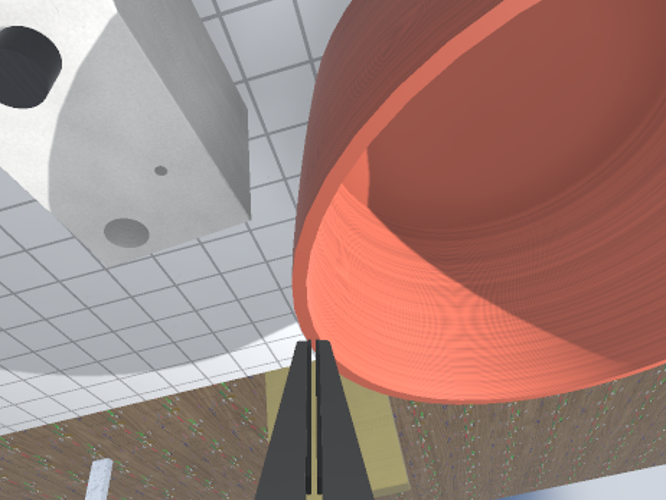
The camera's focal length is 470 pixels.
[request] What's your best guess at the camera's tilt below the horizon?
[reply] approximately 40 degrees
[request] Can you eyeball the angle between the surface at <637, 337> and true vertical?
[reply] approximately 7 degrees
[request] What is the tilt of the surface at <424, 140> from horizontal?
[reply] approximately 0 degrees
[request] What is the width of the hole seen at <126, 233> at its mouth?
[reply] approximately 1.6 centimetres
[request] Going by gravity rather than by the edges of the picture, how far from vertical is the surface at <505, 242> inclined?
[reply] approximately 12 degrees
